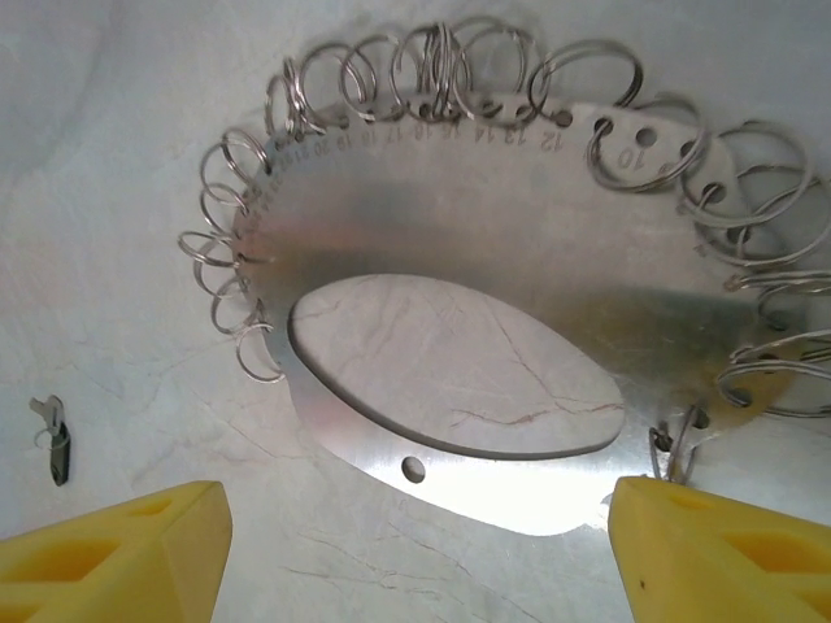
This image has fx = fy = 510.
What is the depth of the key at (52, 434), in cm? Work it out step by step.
True span ~ 5.6 cm
Edges: (45, 401), (64, 483)
Span in the image = sqrt((64 - 45)**2 + (483 - 401)**2) = 84 px
Distance = focal length * true span / span in the image = 510 * 5.6 / 84 = 34.0 cm
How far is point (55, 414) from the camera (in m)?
0.33
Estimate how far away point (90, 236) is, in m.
0.27
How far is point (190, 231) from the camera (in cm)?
21.5
